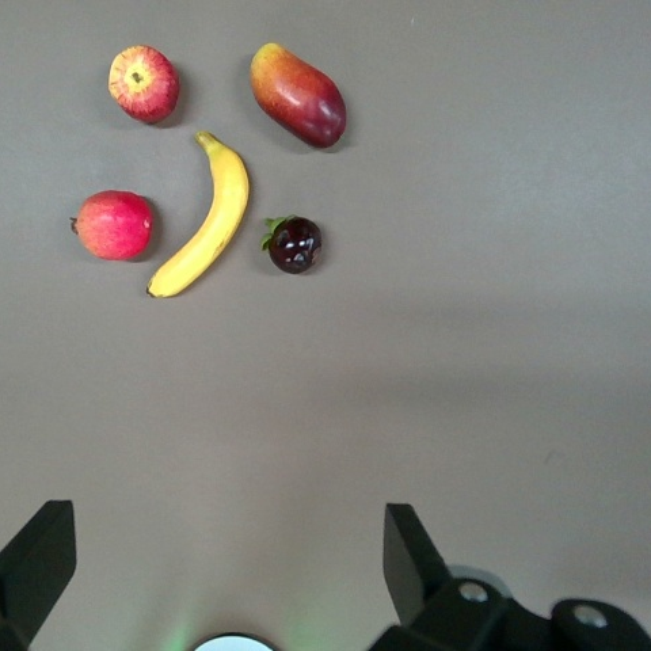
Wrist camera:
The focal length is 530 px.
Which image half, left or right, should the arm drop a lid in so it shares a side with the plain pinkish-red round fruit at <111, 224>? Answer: Left.
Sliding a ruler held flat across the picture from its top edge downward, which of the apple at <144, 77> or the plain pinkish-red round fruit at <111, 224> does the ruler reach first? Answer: The apple.
